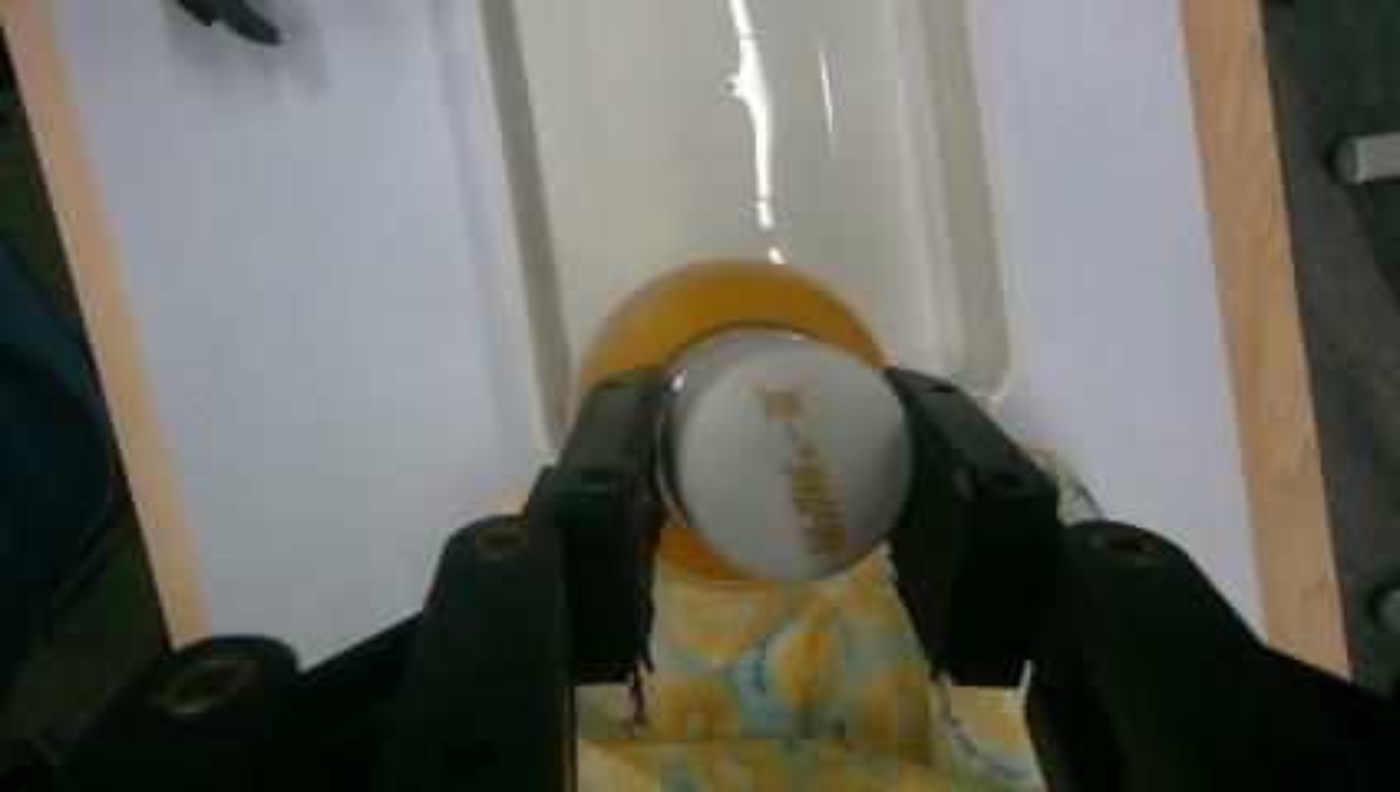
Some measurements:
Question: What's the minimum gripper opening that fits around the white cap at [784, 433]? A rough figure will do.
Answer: 3 cm.

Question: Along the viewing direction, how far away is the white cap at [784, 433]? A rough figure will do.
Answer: 9 cm.

